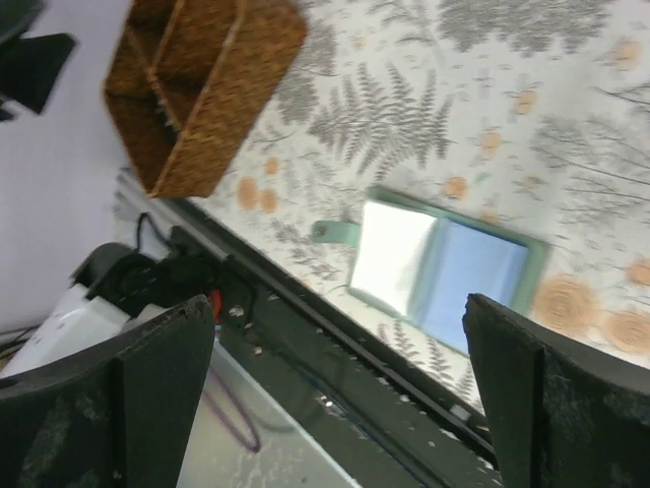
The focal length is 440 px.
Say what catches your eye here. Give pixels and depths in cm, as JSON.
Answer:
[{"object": "tray", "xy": [222, 122], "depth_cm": 46.9}]

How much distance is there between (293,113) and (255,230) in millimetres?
142

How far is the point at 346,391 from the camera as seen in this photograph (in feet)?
1.43

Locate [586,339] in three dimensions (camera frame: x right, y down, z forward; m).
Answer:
(0.174, 0.063, 0.283)

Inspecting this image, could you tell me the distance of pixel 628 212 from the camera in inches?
10.26

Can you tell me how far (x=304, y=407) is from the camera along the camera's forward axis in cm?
48.0

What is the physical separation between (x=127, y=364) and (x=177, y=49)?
46.6 centimetres

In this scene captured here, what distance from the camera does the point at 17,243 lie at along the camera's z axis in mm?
708

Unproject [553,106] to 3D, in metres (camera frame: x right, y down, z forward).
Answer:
(0.152, -0.091, 0.285)

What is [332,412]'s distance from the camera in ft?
1.47

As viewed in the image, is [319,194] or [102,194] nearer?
[319,194]

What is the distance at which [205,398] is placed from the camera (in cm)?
63.1

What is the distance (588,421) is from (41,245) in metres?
0.84

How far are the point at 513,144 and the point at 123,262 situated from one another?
1.312ft

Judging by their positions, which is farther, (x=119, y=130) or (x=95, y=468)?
(x=119, y=130)

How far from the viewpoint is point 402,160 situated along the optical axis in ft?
1.21

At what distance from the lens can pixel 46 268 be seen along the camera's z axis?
0.76 meters

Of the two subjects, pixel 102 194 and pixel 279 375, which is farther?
pixel 102 194
